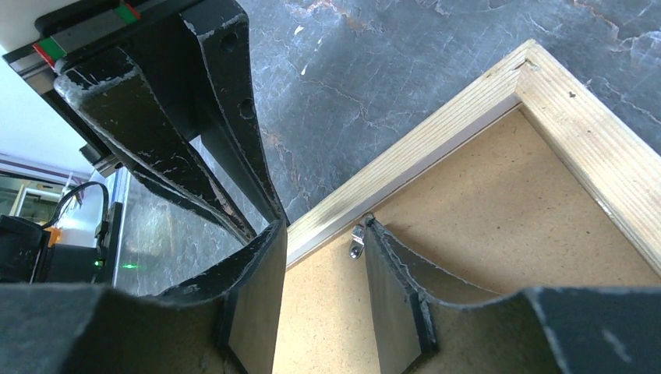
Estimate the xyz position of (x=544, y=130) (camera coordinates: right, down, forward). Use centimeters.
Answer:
(7.0, -1.9, 10.9)

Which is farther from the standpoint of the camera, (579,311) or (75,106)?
(75,106)

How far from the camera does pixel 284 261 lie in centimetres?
13.2

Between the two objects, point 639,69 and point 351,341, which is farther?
point 351,341

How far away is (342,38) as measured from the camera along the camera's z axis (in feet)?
0.747

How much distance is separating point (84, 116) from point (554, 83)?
0.479ft

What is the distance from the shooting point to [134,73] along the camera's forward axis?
0.333ft

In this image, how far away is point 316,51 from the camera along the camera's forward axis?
0.807 ft

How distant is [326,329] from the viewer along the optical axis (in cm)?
15.9

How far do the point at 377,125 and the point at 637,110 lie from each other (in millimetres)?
106

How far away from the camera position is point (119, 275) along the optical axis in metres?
0.432

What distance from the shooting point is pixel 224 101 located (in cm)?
13.6

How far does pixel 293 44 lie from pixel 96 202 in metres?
0.575

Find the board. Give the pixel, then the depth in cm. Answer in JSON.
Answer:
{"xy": [507, 226], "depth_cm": 11.6}

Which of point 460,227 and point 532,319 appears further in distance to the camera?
point 460,227

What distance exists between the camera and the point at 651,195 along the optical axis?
0.085 meters

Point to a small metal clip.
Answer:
(358, 244)

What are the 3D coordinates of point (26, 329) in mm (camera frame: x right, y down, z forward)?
(-29, 13, 32)

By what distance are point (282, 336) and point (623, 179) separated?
0.158 m
